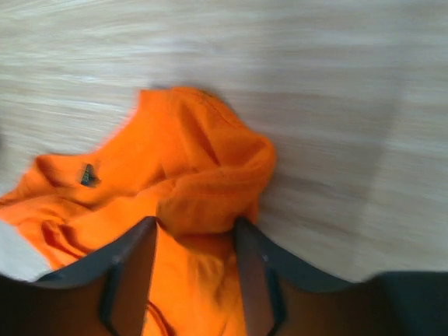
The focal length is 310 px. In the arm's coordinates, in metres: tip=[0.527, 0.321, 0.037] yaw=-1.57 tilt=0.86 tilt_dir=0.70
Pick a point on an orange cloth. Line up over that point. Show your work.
Orange cloth: pixel (186, 165)
Going straight down, the gripper lands at: (194, 223)
Error right in the picture ≈ -0.005 m
Error up in the picture ≈ 0.028 m
Picture right, in the arm's axes = (cos(yaw), sin(yaw)) = (cos(-1.57), sin(-1.57)) = (0.001, -1.000)
Picture up, in the arm's axes = (-sin(yaw), cos(yaw)) = (1.000, 0.001)
Move = error right · picture right + error up · picture up = -0.005 · (0.001, -1.000) + 0.028 · (1.000, 0.001) = (0.028, 0.005) m
Target = tip + move = (0.527, 0.321) + (0.028, 0.005) = (0.555, 0.326) m
Length of the move = √(0.028² + 0.005²) = 0.028 m
Lined up to begin with (within 0.02 m)? 0.028 ≥ 0.02, so no
